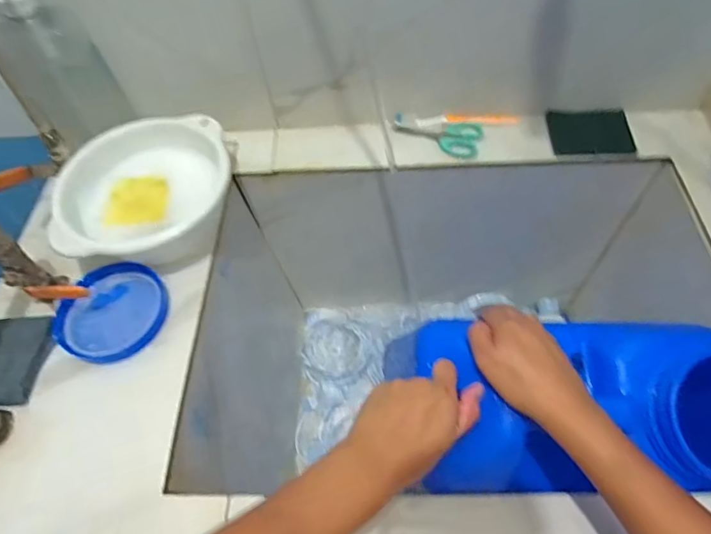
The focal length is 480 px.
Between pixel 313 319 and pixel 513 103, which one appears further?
pixel 313 319

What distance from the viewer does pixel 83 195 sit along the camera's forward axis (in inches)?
23.18

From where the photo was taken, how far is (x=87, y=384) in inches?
20.49

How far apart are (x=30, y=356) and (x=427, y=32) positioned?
62.0 centimetres

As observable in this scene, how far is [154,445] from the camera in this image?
47.5 centimetres

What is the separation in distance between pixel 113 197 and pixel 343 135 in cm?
31.6

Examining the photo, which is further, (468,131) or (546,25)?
(468,131)

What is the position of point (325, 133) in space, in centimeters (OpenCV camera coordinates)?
(-4.3, -19.4, 70.0)

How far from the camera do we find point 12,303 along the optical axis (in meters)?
0.58

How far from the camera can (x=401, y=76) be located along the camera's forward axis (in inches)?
26.50

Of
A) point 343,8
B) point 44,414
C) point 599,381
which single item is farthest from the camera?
point 343,8

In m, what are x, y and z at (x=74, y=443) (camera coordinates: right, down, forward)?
(-0.284, 0.179, 0.487)

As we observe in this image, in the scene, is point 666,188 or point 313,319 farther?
point 313,319

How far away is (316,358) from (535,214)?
478mm

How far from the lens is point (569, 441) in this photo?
1.147 ft

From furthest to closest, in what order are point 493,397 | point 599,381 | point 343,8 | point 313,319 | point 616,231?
1. point 313,319
2. point 616,231
3. point 343,8
4. point 599,381
5. point 493,397

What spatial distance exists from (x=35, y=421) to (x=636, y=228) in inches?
31.27

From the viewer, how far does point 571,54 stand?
0.59 meters

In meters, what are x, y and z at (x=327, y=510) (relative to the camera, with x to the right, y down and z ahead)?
(-0.018, 0.156, 0.308)

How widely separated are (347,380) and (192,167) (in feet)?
1.59

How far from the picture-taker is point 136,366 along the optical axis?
20.94 inches

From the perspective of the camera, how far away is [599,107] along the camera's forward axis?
0.66 m

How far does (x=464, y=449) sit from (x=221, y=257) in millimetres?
379
